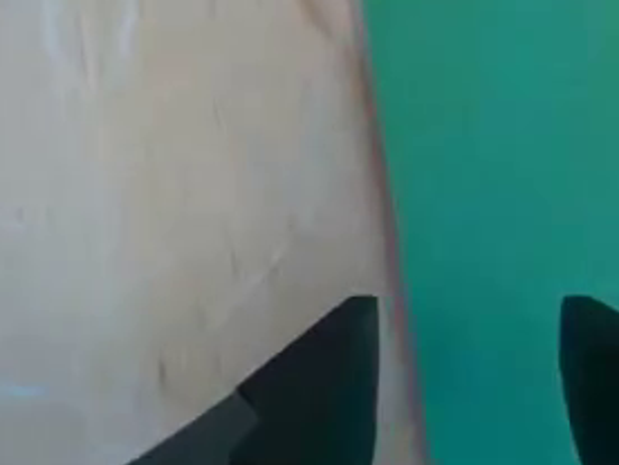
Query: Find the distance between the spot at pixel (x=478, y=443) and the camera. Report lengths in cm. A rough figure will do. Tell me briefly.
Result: Seen from the camera, the spot at pixel (x=478, y=443) lies at a depth of 12 centimetres.
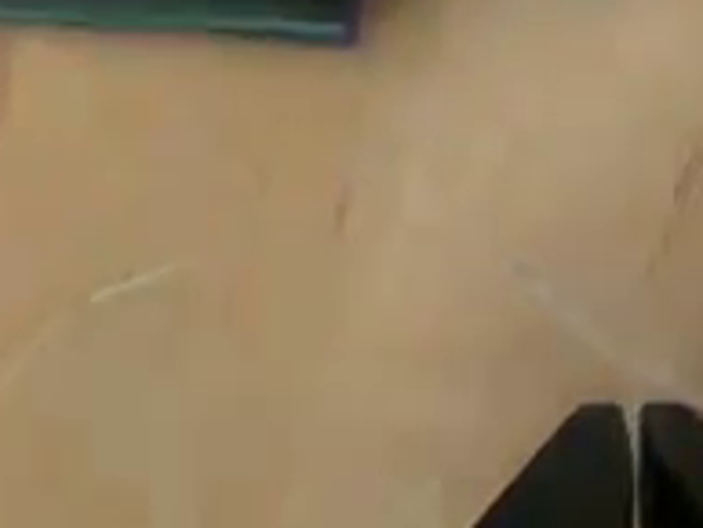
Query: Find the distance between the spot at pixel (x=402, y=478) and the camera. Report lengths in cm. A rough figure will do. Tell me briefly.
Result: Seen from the camera, the spot at pixel (x=402, y=478) lies at a depth of 13 centimetres.
